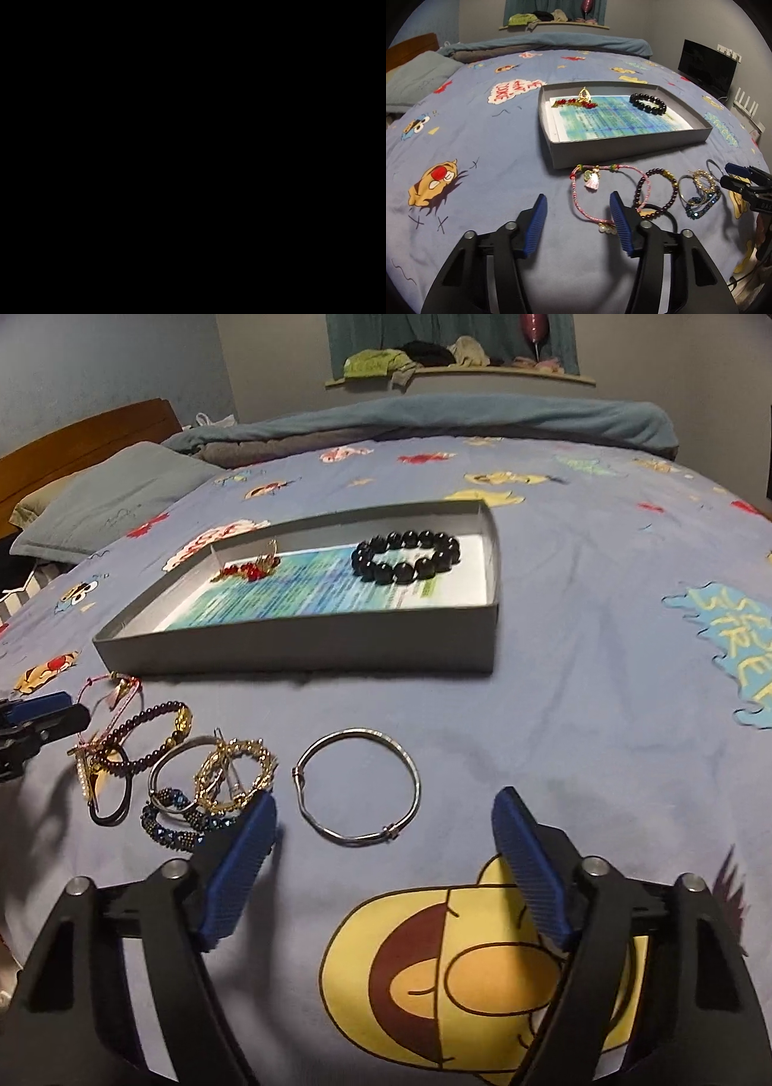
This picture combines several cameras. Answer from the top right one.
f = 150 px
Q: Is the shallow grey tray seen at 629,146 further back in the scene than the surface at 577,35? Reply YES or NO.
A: NO.
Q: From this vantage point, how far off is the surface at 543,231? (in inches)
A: 4.5 in.
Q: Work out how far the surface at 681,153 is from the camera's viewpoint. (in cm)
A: 18.7 cm.
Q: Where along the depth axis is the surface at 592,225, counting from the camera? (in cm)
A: 12.1 cm.
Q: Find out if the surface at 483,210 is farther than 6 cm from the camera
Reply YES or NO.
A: YES.
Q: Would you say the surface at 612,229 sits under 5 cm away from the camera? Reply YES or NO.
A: NO.
